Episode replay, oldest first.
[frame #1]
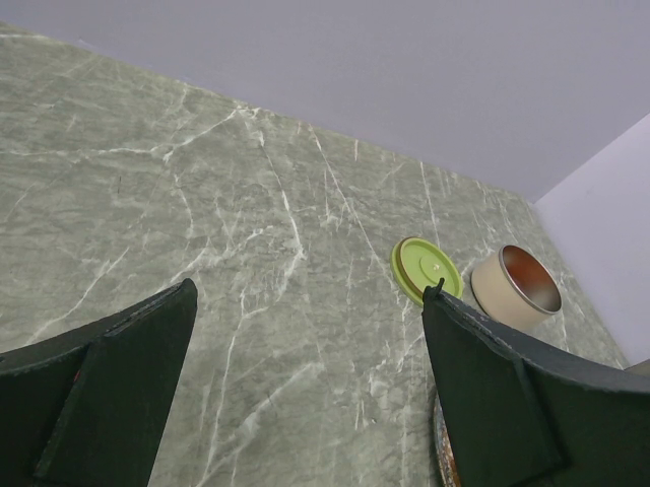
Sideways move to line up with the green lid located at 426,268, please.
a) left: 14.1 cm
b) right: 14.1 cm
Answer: b)
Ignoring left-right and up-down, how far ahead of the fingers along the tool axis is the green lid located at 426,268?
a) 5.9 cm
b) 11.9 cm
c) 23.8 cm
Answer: c)
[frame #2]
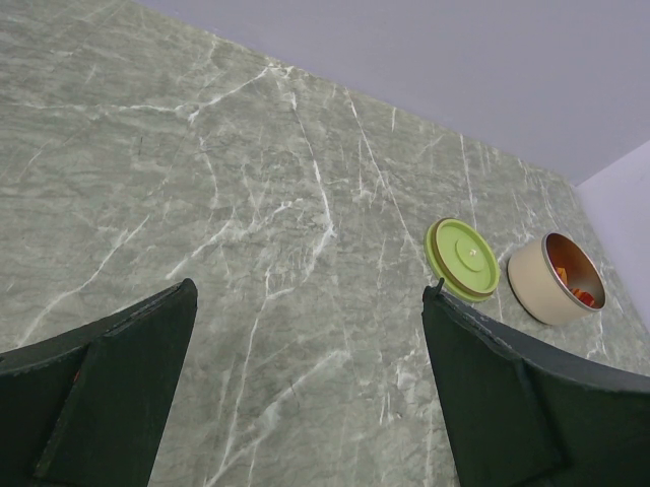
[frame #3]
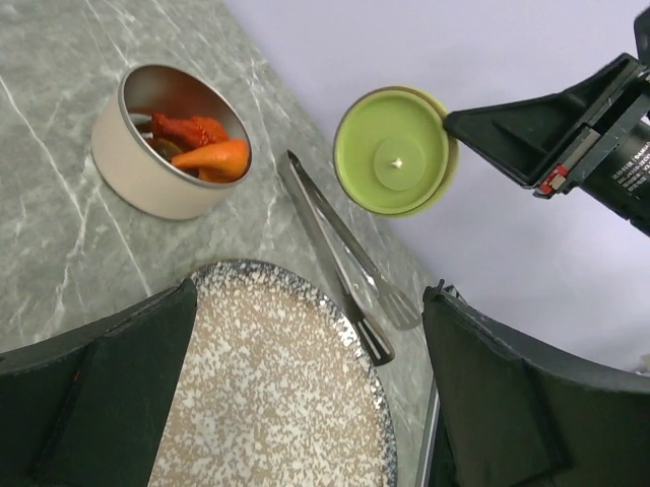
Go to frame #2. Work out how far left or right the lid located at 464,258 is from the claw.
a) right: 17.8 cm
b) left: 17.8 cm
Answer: a)
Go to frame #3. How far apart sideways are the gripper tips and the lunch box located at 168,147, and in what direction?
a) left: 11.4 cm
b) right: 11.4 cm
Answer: a)
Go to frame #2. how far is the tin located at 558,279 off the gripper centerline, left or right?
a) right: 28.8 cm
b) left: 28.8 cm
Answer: a)
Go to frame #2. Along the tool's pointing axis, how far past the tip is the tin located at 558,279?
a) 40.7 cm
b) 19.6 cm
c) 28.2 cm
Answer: b)
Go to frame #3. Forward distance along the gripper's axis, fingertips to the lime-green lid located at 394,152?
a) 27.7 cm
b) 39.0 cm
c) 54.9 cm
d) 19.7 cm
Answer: d)
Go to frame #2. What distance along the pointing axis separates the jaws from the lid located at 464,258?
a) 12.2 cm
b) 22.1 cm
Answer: b)
